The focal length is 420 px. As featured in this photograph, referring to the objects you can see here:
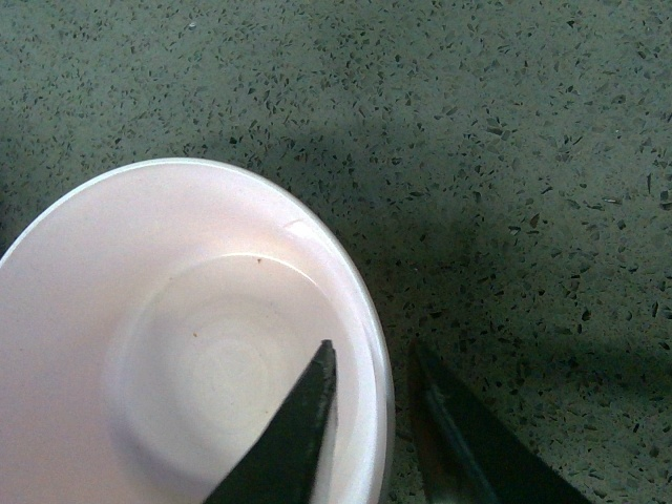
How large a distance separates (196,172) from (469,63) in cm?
9.9

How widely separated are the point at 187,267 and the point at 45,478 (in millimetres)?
72

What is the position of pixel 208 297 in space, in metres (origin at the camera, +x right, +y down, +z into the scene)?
(-0.043, 0.013, 0.139)

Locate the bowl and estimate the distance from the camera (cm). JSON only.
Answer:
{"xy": [127, 316], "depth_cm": 14.1}

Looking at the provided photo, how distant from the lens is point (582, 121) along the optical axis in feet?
0.409

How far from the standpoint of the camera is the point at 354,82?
14.8 centimetres

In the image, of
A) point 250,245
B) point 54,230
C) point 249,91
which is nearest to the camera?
point 54,230

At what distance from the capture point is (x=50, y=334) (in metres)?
0.124

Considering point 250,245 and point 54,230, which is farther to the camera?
point 250,245

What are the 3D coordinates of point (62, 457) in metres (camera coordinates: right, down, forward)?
(-0.082, 0.060, 0.124)

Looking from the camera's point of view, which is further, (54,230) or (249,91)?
(249,91)

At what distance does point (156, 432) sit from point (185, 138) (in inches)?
4.12

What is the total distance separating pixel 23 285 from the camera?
11.3 centimetres

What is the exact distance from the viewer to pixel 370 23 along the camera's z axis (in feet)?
0.499

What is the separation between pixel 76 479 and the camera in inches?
4.88

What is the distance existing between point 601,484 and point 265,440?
91 mm

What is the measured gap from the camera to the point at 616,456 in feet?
0.343

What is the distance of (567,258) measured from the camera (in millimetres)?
117
